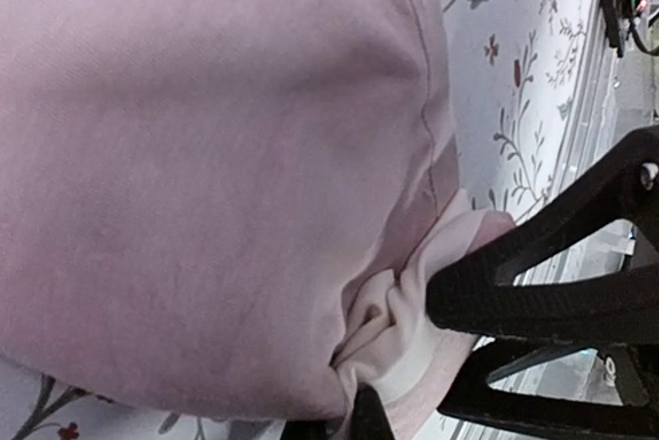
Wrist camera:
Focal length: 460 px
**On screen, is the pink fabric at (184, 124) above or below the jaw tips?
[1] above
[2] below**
[1] above

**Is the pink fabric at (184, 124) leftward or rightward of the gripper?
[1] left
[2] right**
[1] left

